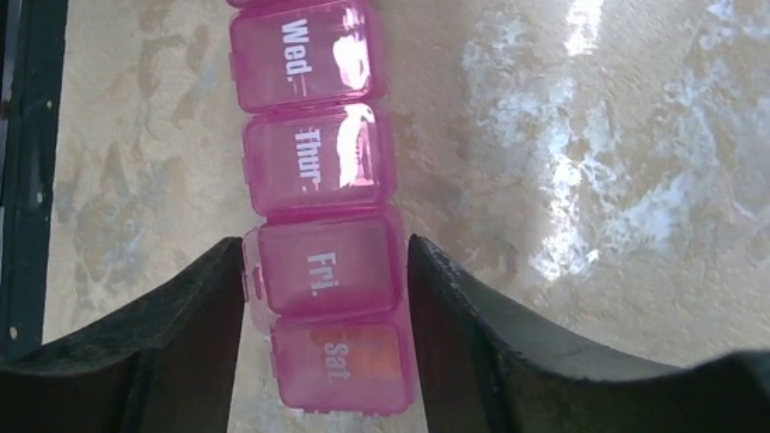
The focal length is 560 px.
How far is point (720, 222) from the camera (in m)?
0.174
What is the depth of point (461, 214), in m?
0.196
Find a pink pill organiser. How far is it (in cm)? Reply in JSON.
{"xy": [307, 54], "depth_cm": 14.4}
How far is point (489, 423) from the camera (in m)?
0.075
